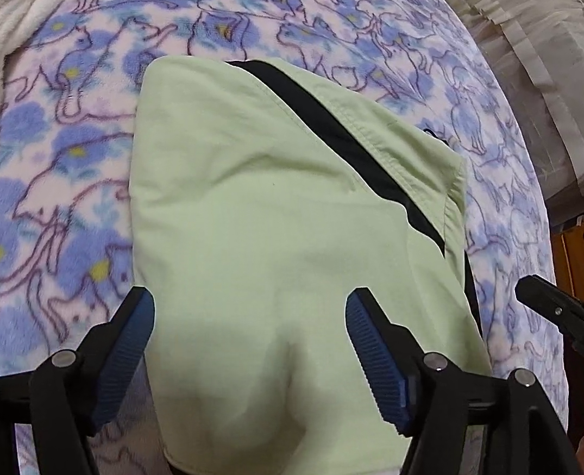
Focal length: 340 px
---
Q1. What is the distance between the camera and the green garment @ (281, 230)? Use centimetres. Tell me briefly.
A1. 20.7 cm, roughly.

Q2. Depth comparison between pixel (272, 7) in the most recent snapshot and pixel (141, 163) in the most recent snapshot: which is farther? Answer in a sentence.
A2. That's pixel (272, 7) in the most recent snapshot.

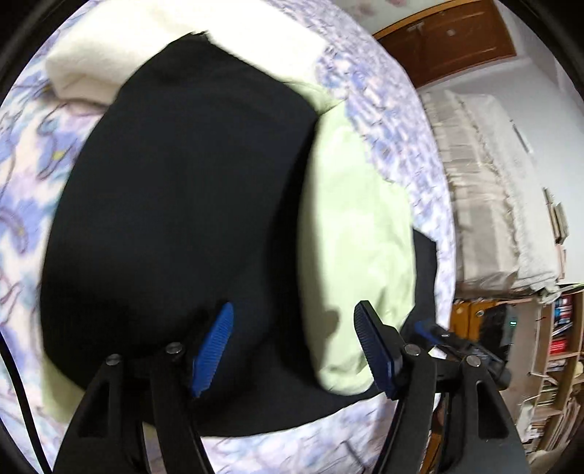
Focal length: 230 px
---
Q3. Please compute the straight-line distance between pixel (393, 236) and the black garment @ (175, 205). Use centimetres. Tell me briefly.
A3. 24.6 cm or so.

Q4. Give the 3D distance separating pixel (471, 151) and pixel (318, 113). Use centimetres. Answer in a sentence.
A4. They're about 144.3 cm apart.

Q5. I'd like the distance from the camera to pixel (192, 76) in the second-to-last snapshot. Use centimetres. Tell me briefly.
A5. Somewhere near 19.5 cm.

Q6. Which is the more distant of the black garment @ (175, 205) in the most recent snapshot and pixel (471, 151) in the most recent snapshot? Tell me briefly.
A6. Probably pixel (471, 151) in the most recent snapshot.

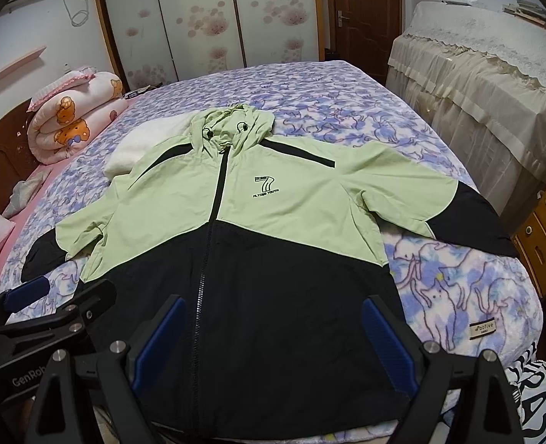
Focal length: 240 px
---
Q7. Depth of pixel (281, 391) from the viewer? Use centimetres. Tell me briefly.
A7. Somewhere near 22.1 cm.

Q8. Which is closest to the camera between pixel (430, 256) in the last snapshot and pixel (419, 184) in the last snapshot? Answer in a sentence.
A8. Pretty sure it's pixel (430, 256) in the last snapshot.

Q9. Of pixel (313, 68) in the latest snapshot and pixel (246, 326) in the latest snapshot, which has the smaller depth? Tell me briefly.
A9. Closer: pixel (246, 326) in the latest snapshot

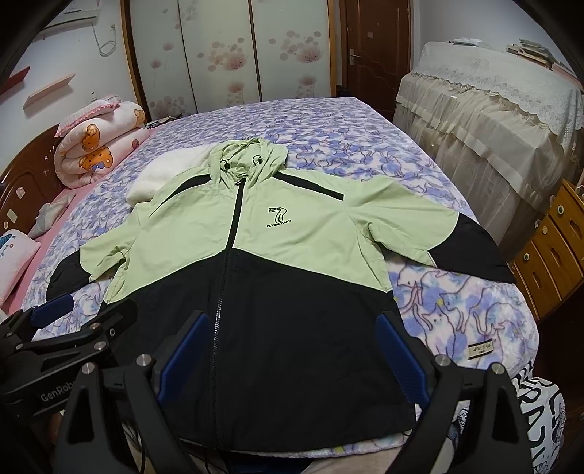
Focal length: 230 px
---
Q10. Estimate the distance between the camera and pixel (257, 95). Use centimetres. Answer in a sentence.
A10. That's 182.5 cm.

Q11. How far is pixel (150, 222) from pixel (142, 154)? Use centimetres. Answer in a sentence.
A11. I'd say 80.0 cm.

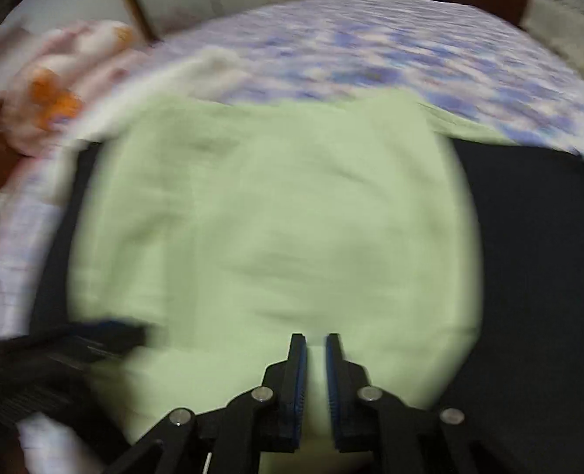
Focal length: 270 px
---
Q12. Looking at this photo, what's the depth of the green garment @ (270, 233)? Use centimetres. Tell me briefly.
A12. 15.4 cm from the camera.

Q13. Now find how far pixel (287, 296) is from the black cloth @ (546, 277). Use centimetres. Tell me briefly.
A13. About 14.9 cm, straight-line.

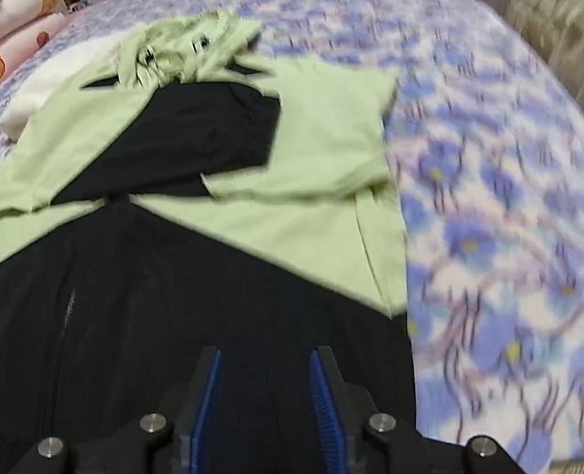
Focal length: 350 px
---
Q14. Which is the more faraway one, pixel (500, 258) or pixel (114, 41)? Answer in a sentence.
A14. Pixel (114, 41) is further away.

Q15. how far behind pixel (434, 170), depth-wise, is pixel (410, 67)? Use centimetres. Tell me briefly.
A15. 10.3 cm more distance.

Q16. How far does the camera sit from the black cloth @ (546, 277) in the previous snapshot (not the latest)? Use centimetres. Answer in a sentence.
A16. It's roughly 9.7 cm from the lens.

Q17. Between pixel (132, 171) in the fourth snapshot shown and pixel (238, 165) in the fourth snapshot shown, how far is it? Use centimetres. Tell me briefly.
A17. Just about 62.7 cm.

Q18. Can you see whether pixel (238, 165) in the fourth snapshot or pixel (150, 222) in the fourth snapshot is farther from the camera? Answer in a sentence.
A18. Pixel (238, 165) in the fourth snapshot is further away.

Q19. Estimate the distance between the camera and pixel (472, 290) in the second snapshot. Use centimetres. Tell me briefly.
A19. Around 98.3 cm.

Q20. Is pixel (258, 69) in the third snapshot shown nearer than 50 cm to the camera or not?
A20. nope

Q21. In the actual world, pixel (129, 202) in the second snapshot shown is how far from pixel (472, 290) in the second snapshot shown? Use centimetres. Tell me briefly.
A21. ~148.6 cm

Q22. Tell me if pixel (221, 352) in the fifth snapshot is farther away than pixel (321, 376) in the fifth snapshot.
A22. yep

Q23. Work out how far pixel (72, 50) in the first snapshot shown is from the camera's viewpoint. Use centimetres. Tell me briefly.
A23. Maybe 21.2 cm.

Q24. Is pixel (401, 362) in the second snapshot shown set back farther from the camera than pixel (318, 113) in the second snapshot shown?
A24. nope

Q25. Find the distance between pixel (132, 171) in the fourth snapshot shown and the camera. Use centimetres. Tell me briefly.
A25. Roughly 79.0 cm.

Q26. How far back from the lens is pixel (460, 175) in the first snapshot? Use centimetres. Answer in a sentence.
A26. It's roughly 29.0 cm from the lens.

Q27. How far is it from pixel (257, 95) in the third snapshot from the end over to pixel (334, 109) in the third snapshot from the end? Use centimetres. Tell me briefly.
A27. 123.3 cm

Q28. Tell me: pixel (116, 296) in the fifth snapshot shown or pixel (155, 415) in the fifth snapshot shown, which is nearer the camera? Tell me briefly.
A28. Pixel (155, 415) in the fifth snapshot shown, it seems.

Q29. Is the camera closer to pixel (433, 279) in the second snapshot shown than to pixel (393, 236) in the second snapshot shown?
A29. nope

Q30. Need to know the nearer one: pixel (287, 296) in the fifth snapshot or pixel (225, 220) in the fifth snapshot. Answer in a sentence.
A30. Pixel (287, 296) in the fifth snapshot is nearer the lens.

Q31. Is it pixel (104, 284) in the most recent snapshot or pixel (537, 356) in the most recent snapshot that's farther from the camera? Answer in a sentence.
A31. My answer is pixel (104, 284) in the most recent snapshot.

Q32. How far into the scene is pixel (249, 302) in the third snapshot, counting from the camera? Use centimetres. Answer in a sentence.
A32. It's 29.9 cm away.

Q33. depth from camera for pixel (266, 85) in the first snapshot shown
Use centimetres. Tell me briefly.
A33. Somewhere near 22.5 cm.

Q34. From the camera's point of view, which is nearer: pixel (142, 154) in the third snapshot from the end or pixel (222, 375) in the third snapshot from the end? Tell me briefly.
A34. Pixel (222, 375) in the third snapshot from the end.

